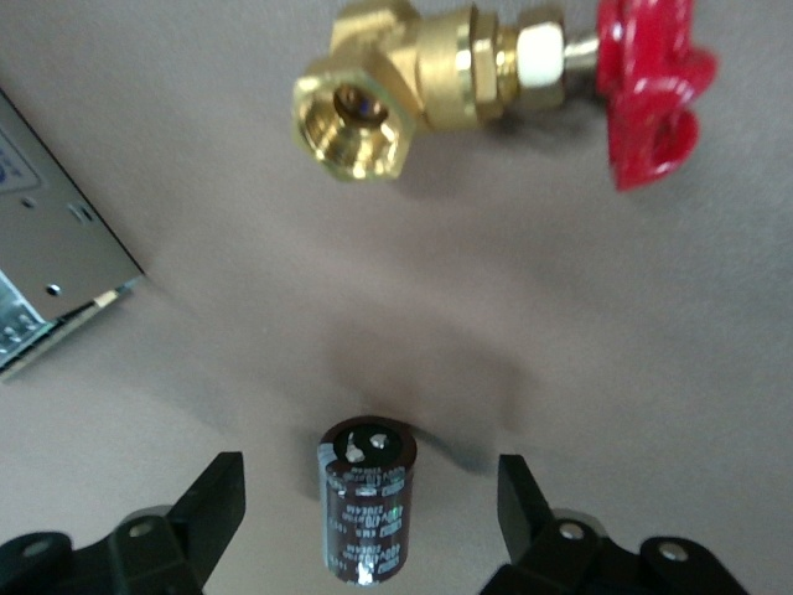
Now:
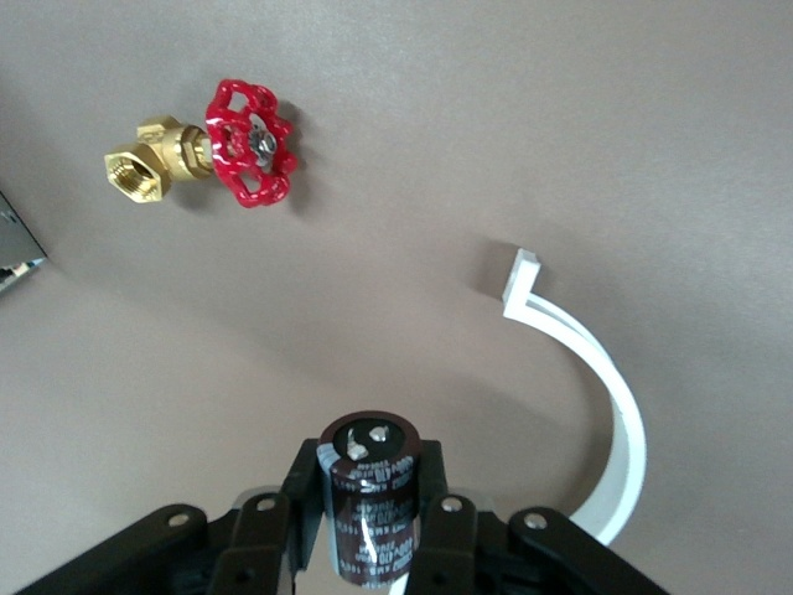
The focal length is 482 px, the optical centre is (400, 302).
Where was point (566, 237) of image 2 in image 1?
out of view
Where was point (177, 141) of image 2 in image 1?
[464, 43]
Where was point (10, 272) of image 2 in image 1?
[92, 303]
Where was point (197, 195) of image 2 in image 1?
[421, 160]
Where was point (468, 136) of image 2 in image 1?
out of view
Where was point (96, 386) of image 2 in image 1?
hidden
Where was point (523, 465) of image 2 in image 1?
out of view
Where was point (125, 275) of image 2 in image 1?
[276, 303]
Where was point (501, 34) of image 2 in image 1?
out of view
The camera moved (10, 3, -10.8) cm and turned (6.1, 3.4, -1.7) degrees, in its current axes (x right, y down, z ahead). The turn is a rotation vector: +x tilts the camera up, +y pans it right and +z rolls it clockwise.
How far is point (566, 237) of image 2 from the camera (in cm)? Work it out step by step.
Match in image 1: out of view, so can't triangulate
Estimated depth ≈ 21.6 cm
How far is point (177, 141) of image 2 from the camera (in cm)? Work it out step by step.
Match in image 1: (464, 43)
Lens distortion: small
With the camera's turn undone = (464, 43) rotated by (-6.1, -3.4, 1.7) degrees = (439, 109)
Disparity in x = 439 − 177 = 262 px
Pixels from centre = 439 − 400 = 39 px
Depth = (focal length × move right − pixels from centre × move ahead) / disparity = (482 × 10 − 39 × (-10.8)) / 262 = (4820 − (-421.2)) / 262 = 5241.2 / 262 = 20.0 cm
